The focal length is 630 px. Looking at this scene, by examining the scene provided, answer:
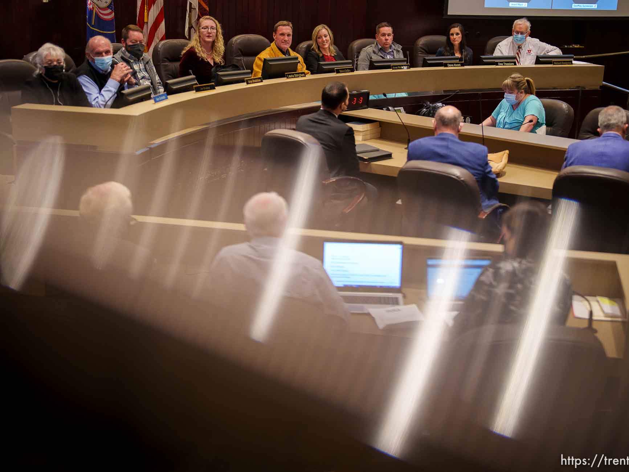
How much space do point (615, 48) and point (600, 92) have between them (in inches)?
125

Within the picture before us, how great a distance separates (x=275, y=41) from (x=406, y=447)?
4.07 m

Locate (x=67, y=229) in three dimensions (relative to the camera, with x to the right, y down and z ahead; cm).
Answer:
(-97, -3, 248)

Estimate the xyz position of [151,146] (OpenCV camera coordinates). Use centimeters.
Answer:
(-82, -45, 318)

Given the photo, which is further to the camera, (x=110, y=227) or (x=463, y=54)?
(x=463, y=54)

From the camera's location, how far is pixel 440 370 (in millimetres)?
2026

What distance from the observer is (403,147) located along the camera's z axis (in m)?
4.34

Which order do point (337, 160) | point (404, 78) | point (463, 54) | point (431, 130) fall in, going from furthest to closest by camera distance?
point (463, 54)
point (404, 78)
point (431, 130)
point (337, 160)

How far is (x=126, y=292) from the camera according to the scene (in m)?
2.10

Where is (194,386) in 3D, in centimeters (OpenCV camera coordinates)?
(-38, 48, 201)

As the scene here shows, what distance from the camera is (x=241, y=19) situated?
23.9 ft

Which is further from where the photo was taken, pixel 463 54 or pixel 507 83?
pixel 463 54

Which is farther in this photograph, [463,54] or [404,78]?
[463,54]

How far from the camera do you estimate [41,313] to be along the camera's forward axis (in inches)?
76.9

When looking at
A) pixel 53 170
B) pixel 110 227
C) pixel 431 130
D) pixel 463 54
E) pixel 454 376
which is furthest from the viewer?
pixel 463 54

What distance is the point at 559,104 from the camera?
4.83 metres

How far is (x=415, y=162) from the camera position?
2.98 m

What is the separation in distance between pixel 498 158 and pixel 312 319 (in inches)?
90.6

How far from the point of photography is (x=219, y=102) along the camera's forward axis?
380 centimetres

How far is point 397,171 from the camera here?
3.87 m

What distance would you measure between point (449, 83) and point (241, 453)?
166 inches

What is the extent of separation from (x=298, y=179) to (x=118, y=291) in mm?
1403

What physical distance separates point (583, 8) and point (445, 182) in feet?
21.2
